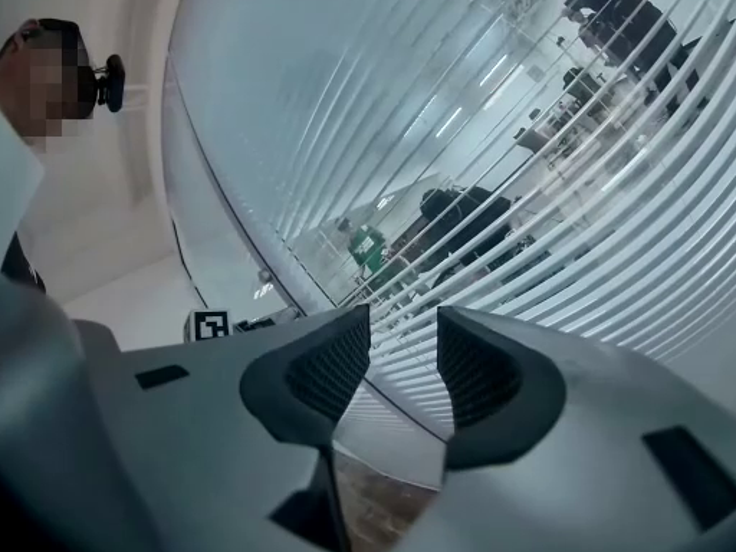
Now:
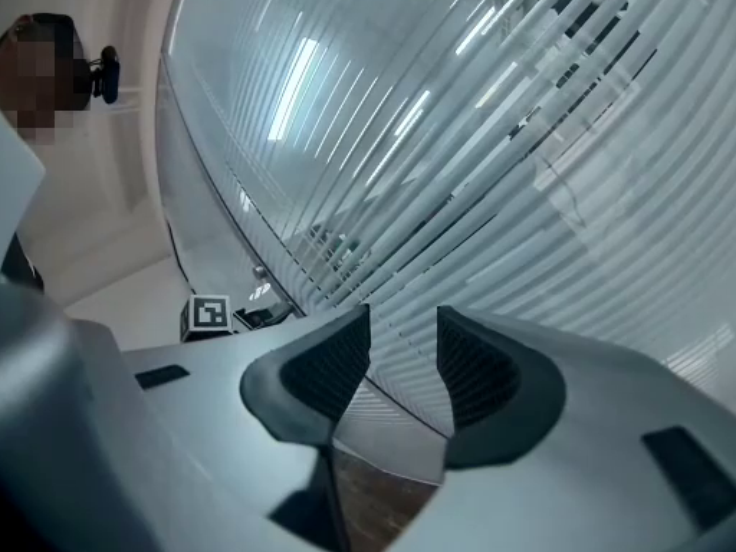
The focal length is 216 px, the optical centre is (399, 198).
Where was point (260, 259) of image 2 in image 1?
[265, 261]
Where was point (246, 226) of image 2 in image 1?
[250, 227]
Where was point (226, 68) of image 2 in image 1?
[232, 68]
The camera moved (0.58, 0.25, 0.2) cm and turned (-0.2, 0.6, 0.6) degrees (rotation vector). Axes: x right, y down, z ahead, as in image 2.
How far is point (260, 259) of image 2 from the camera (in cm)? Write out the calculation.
Match in image 1: (265, 261)
Lens distortion: too large to triangulate
Depth by eye: about 39.9 cm
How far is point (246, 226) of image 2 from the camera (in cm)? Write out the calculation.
Match in image 1: (250, 227)
Lens distortion: too large to triangulate
Depth by eye: about 41.1 cm
